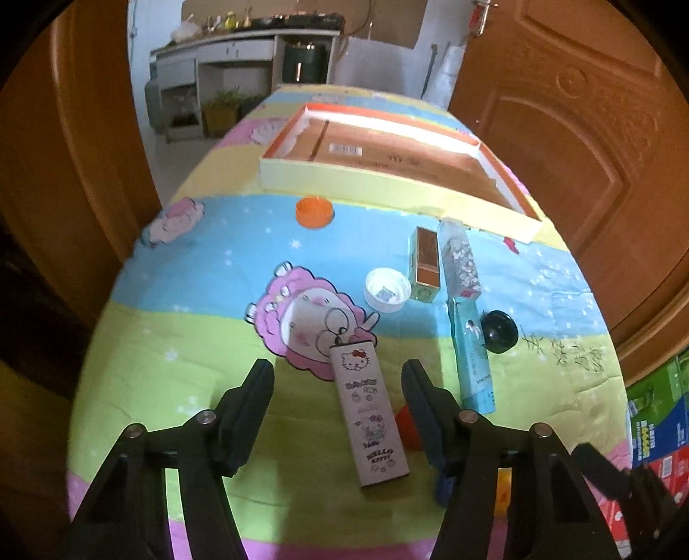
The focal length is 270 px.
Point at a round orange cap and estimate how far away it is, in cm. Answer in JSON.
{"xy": [315, 211], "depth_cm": 20.5}
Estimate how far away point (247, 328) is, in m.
0.15
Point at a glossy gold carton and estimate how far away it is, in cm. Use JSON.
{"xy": [424, 263], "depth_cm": 17.8}
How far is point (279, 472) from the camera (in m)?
0.11
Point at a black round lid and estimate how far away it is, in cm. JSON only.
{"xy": [500, 332], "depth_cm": 16.0}
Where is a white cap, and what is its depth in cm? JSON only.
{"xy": [386, 291], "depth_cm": 16.8}
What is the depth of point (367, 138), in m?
0.34
